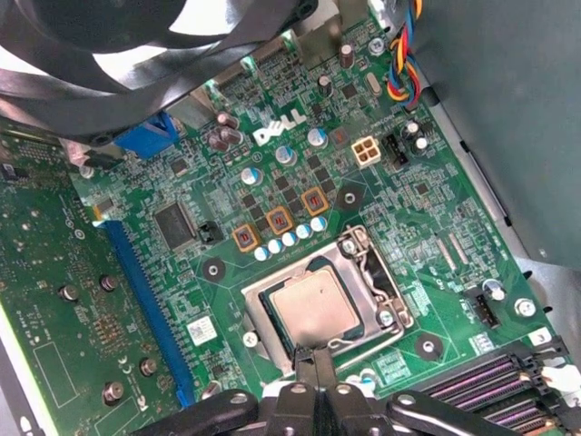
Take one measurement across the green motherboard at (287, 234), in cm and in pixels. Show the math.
True size ~ 18.3 cm
Endpoints: (16, 335), (463, 170)
Size in the image = sqrt((463 - 16)**2 + (335 - 170)**2) = 476 px
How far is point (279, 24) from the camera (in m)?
0.12
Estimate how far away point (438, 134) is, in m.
0.16
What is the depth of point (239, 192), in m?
0.18
